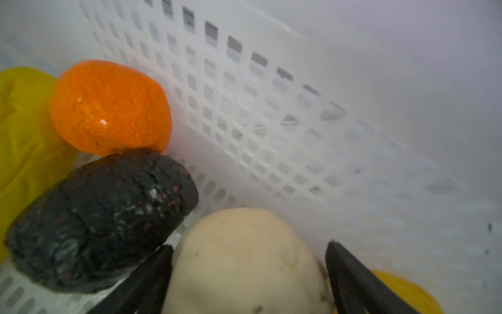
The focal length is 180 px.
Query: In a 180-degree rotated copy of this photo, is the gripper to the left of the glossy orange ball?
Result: Yes.
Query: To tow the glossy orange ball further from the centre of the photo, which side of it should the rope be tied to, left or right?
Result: Left.
